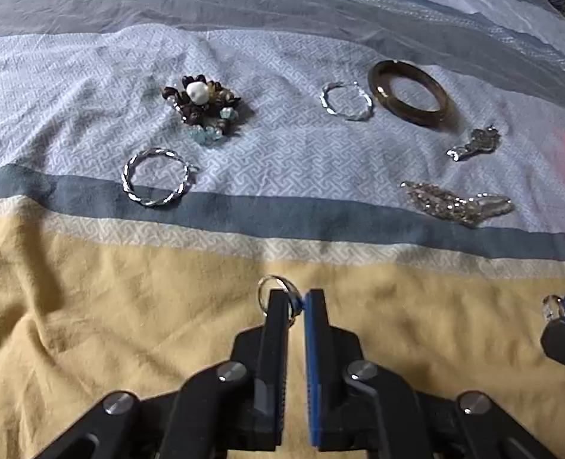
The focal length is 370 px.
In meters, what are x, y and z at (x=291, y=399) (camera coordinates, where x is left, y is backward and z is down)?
(-0.003, -0.144, 0.072)

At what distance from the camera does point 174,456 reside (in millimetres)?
57

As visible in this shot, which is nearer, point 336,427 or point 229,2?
point 336,427

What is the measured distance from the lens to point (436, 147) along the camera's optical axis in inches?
9.86

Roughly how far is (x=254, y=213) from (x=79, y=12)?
0.327m

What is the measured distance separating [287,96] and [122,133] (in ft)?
0.388

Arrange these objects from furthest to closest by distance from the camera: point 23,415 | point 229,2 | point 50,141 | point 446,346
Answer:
1. point 229,2
2. point 50,141
3. point 446,346
4. point 23,415

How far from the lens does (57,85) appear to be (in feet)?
0.752

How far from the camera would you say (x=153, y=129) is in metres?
0.216

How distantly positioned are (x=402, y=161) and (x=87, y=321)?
21.0 cm

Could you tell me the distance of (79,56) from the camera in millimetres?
250

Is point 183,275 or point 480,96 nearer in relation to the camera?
point 183,275

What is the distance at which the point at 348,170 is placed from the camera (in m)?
0.217

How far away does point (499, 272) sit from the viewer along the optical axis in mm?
195

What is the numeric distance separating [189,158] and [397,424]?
184 mm

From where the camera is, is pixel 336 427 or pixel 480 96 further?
pixel 480 96

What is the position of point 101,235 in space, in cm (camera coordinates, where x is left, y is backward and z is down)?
(9.5, -17.6, 0.4)

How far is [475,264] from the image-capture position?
7.66 inches

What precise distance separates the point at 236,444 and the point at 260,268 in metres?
0.111

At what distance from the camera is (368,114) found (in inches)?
10.14

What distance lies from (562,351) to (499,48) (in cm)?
44.9

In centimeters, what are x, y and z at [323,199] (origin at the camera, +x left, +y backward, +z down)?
(-2.3, -20.3, -1.7)

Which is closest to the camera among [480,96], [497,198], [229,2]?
[497,198]
